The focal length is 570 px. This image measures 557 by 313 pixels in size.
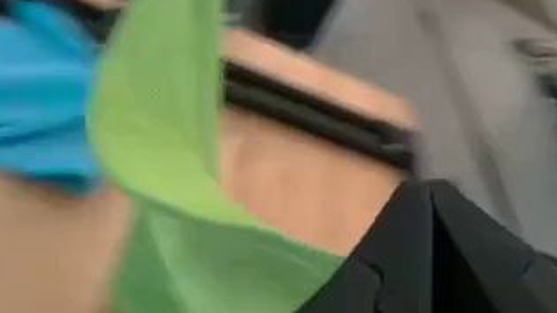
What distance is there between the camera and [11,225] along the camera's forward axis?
1.668 feet

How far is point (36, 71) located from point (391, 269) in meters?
0.562

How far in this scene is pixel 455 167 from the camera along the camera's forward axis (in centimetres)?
249.0

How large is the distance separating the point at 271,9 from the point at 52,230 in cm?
202.7

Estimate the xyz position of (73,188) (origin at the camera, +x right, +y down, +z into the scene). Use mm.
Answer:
(-180, 27, 558)

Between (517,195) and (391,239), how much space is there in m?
2.697

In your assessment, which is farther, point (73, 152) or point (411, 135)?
point (411, 135)

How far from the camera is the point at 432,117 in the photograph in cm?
273.0

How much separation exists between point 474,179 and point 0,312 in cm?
229.8

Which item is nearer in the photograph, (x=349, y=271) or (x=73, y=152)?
(x=349, y=271)

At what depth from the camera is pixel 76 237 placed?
52.3 cm

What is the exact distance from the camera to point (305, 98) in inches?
30.93

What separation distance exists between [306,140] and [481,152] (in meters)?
2.142

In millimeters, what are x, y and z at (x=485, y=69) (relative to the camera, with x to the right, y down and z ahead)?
(1297, -541, 3431)

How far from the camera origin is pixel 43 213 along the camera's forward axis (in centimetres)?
52.9

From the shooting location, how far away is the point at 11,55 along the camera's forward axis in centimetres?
60.8

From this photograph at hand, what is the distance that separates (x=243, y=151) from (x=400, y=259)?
61.5 centimetres

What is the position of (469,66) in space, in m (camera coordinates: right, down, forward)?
(1.169, -0.550, 3.363)

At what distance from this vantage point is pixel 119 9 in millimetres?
742

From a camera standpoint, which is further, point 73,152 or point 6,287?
point 73,152

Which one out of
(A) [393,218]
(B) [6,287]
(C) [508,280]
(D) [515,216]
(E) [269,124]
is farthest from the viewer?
(D) [515,216]

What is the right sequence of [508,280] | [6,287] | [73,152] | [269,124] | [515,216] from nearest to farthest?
1. [508,280]
2. [6,287]
3. [73,152]
4. [269,124]
5. [515,216]

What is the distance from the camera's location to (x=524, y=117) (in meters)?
3.192
